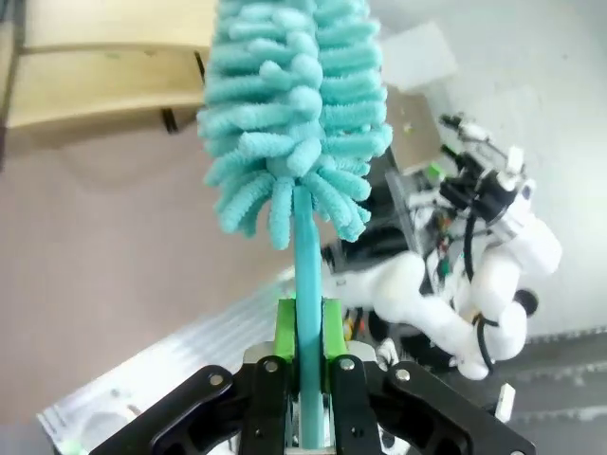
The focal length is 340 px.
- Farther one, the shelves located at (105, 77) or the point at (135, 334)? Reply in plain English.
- For the shelves located at (105, 77) versus the point at (135, 334), the deeper object is the point at (135, 334).
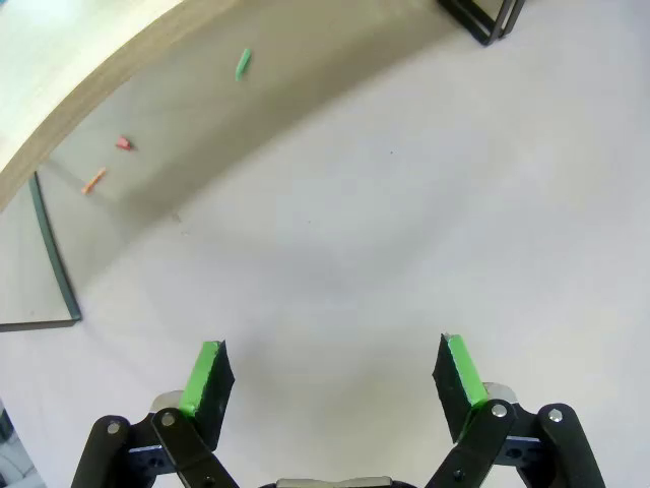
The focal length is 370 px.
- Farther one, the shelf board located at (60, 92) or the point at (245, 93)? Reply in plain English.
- For the shelf board located at (60, 92) versus the point at (245, 93), the deeper object is the point at (245, 93).
